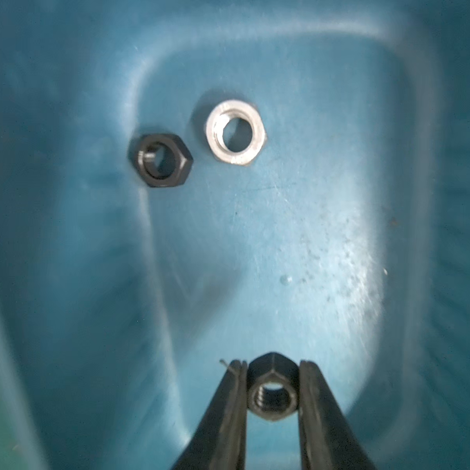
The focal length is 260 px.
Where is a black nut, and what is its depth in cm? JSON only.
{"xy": [272, 371], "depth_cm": 8.8}
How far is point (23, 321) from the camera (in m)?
0.074
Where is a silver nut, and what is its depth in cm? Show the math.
Location: (232, 110)
Edges: (208, 142), (263, 124)
Apparent span = sqrt((263 - 208)^2 + (142 - 124)^2) = 58 px
Physical span: about 2.4 cm
Distance = focal length * physical span / apparent span = 260 * 2.4 / 58 = 10.8 cm
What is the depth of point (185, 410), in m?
0.149
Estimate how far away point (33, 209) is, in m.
0.077
